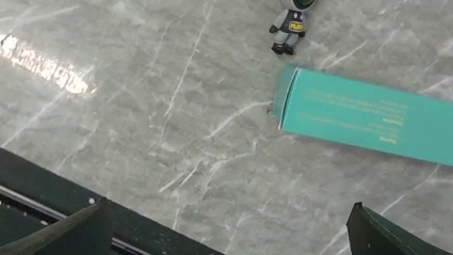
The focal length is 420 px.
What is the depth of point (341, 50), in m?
0.30
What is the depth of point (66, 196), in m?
0.32
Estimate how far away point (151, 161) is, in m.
0.31
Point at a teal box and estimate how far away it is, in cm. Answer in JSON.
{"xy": [319, 106], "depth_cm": 25.8}
